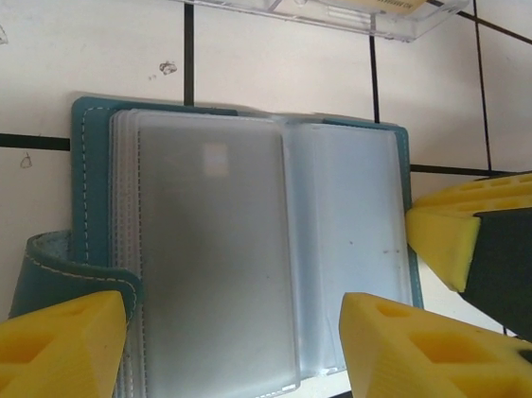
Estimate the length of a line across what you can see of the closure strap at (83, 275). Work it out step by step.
Real span ≈ 2.8 cm
Edges: (20, 272), (138, 278)
Span in pixels = √((138 − 20)² + (278 − 272)²) = 118 px
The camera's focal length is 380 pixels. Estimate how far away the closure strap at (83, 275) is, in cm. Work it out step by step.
Distance = focal length × real span ÷ span in pixels = 380 × 2.8 ÷ 118 = 9.0 cm
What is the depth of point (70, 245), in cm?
10.9
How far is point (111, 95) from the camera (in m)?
0.123
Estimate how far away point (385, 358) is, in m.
0.069
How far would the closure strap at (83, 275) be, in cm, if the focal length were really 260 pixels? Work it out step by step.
Distance = focal length × real span ÷ span in pixels = 260 × 2.8 ÷ 118 = 6.2 cm
